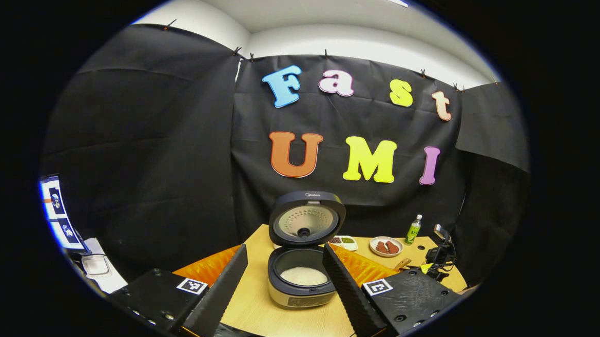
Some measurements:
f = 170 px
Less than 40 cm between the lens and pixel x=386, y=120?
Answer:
no
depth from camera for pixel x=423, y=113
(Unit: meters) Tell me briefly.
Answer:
Pixel x=423, y=113 sits 0.808 m from the camera.
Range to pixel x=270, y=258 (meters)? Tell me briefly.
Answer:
Seen from the camera, pixel x=270, y=258 lies at a depth of 0.405 m.
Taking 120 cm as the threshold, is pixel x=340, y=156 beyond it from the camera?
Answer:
no
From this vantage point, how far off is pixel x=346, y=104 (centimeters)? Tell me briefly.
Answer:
From the lens, pixel x=346, y=104 is about 90.8 cm away.
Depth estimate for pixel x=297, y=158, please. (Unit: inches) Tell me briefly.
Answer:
The z-distance from the camera to pixel x=297, y=158 is 37.4 in.
